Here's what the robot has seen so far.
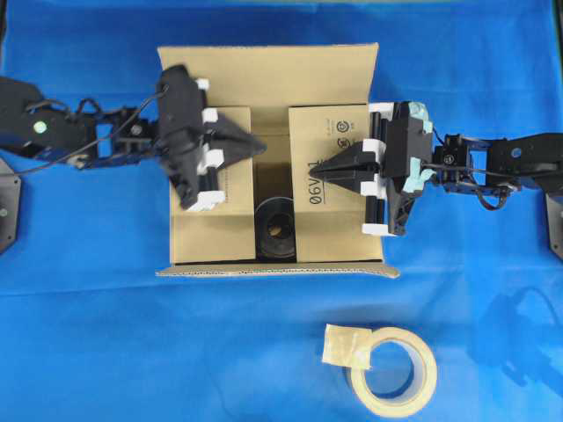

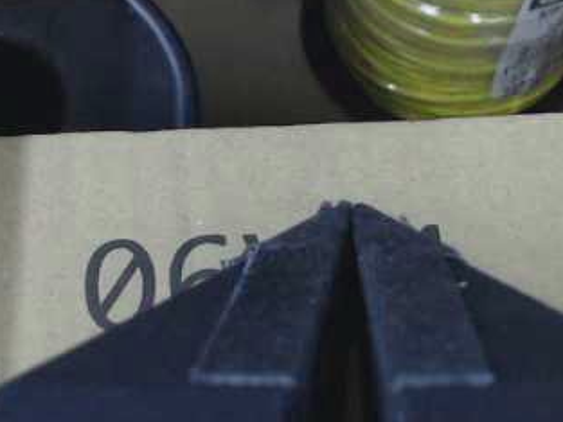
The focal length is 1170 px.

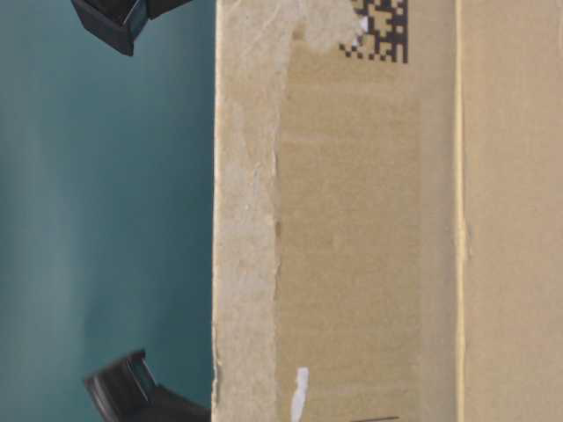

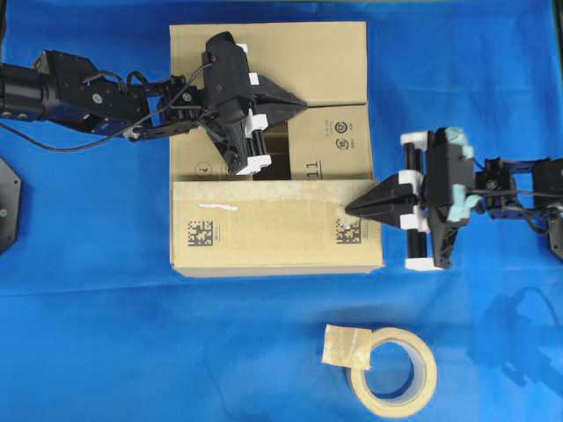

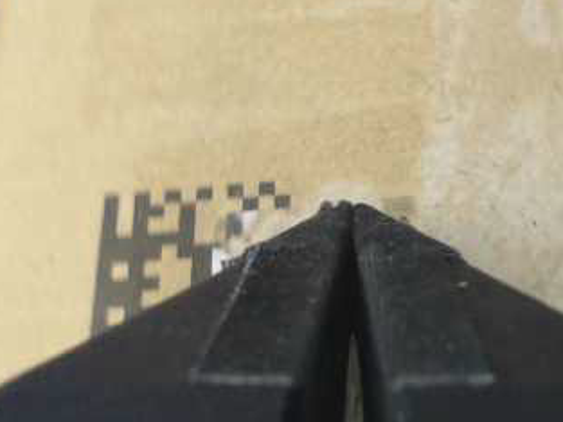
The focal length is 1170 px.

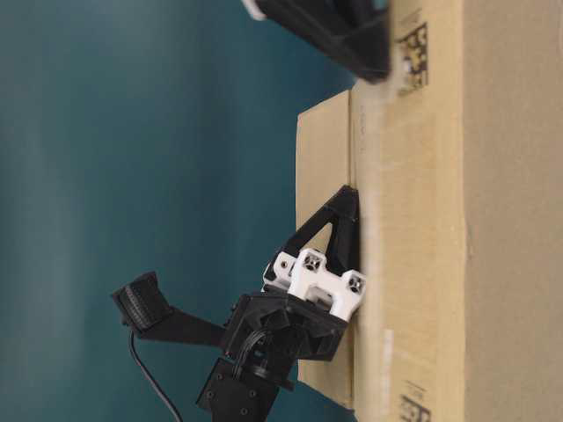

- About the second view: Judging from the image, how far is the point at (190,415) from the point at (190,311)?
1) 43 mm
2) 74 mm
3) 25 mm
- 3
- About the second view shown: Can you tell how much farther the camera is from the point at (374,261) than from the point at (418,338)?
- 24 mm
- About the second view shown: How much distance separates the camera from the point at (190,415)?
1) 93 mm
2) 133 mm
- 1
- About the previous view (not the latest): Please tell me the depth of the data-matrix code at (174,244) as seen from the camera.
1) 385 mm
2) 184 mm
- 2
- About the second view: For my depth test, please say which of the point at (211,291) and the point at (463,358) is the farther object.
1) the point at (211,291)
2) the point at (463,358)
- 1
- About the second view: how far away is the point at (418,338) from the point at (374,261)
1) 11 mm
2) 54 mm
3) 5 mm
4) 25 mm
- 4
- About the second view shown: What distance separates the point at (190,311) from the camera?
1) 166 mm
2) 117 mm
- 2
